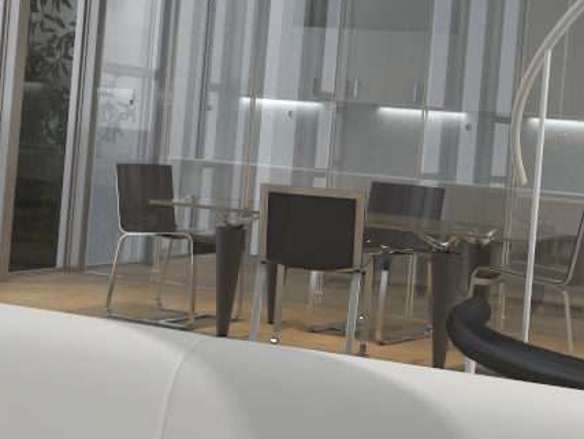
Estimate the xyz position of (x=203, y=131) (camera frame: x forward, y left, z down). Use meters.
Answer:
(8.98, 0.65, -0.64)

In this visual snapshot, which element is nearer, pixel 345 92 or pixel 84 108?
pixel 345 92

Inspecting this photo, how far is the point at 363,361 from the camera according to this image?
102 inches

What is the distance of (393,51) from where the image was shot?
328 inches

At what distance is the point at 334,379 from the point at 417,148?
19.2 feet

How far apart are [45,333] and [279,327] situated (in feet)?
13.4

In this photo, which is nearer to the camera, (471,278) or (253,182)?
(471,278)

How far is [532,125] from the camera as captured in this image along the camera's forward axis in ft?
25.8

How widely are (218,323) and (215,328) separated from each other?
0.26 metres

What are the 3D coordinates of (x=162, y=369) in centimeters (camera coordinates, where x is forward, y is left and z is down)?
(268, 28, 32)

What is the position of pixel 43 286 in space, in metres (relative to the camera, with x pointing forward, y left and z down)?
(8.58, 1.69, 0.45)

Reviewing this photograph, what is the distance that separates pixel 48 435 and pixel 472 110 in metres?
5.72

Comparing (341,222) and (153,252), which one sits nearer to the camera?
(341,222)

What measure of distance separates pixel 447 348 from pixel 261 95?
8.50ft

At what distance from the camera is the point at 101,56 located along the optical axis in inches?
370

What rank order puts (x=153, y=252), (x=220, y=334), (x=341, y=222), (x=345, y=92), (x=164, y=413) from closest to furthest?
(x=164, y=413) < (x=341, y=222) < (x=220, y=334) < (x=345, y=92) < (x=153, y=252)

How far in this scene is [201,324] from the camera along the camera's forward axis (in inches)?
291

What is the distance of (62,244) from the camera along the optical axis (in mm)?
9458

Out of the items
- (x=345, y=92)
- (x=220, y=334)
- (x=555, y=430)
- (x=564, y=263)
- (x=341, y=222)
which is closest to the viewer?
(x=555, y=430)

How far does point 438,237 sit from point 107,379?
5.68 m

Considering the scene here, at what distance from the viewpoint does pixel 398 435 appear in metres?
2.42

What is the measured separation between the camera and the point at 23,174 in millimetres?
8963

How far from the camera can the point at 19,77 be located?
8616 millimetres
